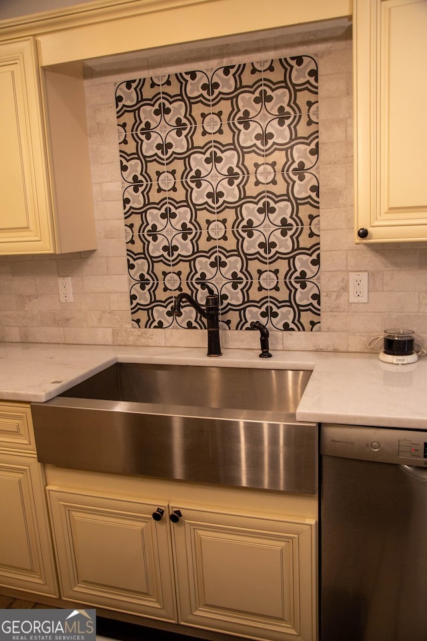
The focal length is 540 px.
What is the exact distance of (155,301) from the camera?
2.44 m

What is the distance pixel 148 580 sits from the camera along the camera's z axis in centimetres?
186

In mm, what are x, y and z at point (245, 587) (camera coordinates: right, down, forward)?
(103, 865, 1739)

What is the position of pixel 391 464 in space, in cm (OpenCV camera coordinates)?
(50, 41, 152)

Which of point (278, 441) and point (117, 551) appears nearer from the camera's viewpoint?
point (278, 441)

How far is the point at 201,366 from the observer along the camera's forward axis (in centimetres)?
224

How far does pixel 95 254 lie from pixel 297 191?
97 centimetres

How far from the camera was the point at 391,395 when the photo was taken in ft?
5.36

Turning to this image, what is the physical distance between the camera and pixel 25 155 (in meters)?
2.16

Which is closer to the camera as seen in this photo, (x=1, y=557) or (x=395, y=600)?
(x=395, y=600)

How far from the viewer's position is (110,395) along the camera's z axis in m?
2.27

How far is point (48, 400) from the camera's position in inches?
73.7

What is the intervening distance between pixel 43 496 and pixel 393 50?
75.8 inches

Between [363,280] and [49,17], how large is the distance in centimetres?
158

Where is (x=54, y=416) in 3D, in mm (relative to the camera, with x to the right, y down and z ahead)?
(-547, 331, 1843)

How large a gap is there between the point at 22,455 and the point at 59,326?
2.64 feet

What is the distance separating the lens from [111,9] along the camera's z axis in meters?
1.98

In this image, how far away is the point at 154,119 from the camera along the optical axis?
229cm

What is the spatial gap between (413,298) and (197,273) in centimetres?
90

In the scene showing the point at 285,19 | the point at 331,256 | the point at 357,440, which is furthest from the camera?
the point at 331,256

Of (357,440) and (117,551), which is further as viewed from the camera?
(117,551)

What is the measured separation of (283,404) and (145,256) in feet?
2.96

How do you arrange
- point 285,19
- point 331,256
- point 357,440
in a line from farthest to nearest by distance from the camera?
point 331,256 → point 285,19 → point 357,440
